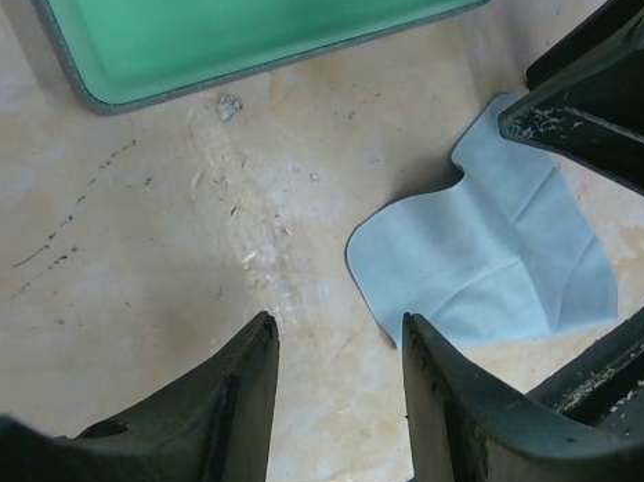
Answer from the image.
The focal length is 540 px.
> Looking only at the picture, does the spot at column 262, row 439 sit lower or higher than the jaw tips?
Lower
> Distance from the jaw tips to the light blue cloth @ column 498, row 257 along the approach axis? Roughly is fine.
0.07 metres
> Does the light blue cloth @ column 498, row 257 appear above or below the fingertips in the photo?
Above
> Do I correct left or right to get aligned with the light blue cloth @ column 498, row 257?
Right
